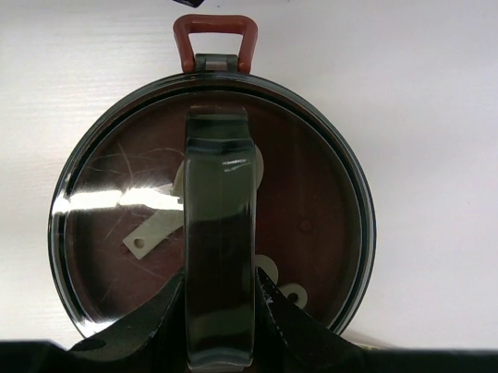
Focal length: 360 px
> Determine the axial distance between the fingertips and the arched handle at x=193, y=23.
3.5 inches
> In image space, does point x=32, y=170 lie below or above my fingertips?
above
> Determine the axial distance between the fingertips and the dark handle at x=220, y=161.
0.5 inches
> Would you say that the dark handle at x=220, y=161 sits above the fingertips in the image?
yes
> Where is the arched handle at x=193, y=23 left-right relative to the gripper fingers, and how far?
0.5 inches to the left
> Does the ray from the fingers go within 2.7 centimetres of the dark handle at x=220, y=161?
no
